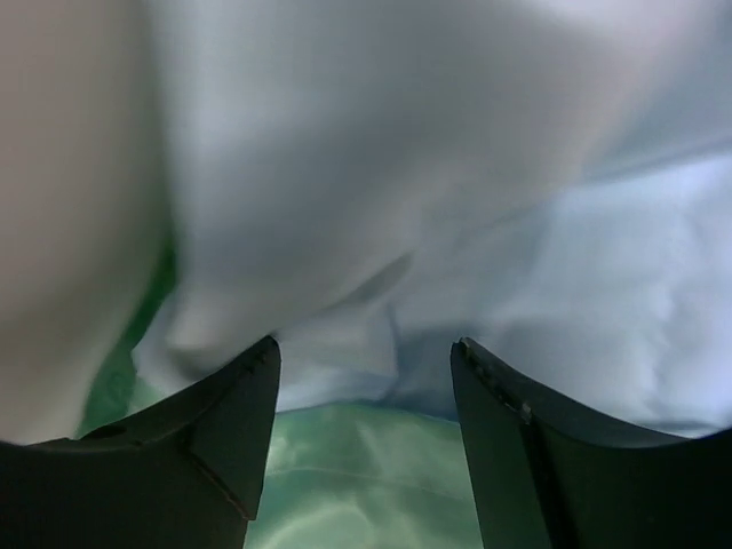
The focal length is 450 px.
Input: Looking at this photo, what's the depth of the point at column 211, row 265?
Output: around 6.4 inches
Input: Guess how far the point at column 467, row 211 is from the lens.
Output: around 6.2 inches
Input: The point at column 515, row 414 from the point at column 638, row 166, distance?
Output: around 4.3 inches
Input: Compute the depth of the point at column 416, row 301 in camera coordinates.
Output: around 6.4 inches
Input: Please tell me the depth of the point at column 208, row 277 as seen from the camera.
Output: around 6.5 inches
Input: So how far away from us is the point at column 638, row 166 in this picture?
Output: around 5.9 inches
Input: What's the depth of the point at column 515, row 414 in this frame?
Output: around 3.4 inches
